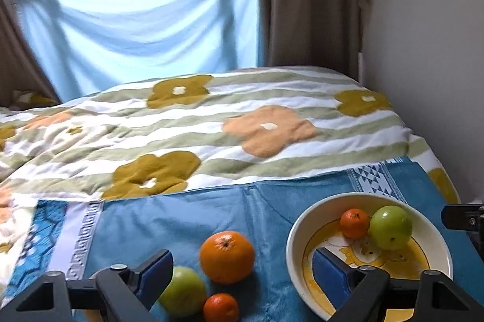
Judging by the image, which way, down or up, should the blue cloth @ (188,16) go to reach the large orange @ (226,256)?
Down.
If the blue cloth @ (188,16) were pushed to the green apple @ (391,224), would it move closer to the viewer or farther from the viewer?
Closer.
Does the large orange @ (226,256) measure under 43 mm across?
No.
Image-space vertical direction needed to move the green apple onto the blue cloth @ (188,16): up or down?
Up.
